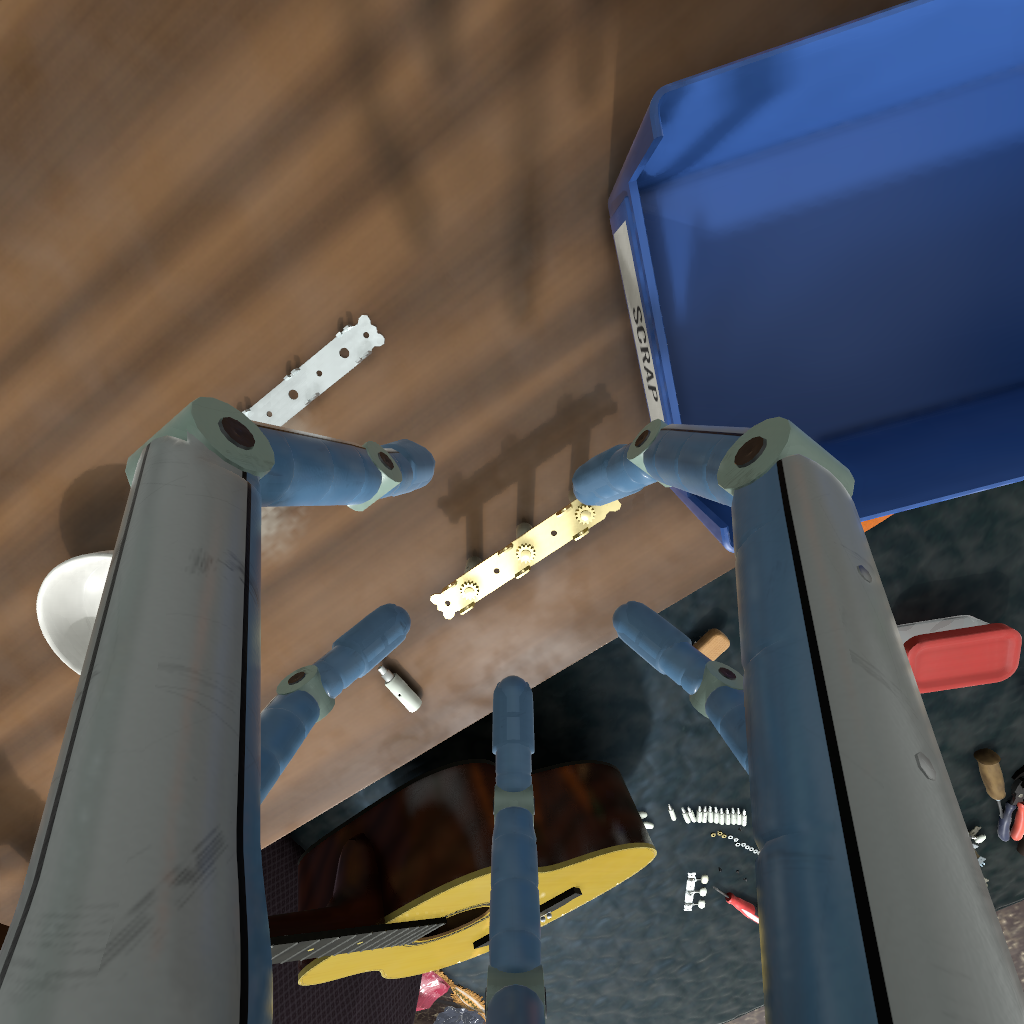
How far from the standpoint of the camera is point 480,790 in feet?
1.94

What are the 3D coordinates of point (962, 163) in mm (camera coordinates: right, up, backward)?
(200, 155, -219)

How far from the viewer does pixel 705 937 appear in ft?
3.42

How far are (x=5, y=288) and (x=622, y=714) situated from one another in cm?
90.0

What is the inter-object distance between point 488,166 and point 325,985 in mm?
1205

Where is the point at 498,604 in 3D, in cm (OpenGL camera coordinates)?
(-0.8, -5.5, -29.1)

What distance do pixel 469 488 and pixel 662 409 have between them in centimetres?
10.9

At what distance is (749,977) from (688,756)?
2.086 ft

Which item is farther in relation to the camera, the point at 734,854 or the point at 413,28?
the point at 734,854

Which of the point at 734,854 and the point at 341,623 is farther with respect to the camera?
the point at 734,854

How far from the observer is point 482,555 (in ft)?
0.92

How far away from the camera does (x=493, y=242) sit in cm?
23.3

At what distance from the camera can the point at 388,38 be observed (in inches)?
8.23

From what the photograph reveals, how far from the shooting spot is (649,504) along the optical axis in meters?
0.27

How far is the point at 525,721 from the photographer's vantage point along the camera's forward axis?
0.17 metres

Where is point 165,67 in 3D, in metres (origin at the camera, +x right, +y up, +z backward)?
(-0.150, 0.192, -0.213)

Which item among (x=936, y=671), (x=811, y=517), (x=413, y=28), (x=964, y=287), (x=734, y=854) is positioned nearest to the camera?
(x=811, y=517)

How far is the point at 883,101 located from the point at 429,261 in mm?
201

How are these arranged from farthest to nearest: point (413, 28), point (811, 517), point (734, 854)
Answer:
point (734, 854) > point (413, 28) > point (811, 517)

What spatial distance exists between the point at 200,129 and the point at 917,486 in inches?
13.20

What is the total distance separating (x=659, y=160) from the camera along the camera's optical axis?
0.19 m

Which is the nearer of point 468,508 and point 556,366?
point 556,366

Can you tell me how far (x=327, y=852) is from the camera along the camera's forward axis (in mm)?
614
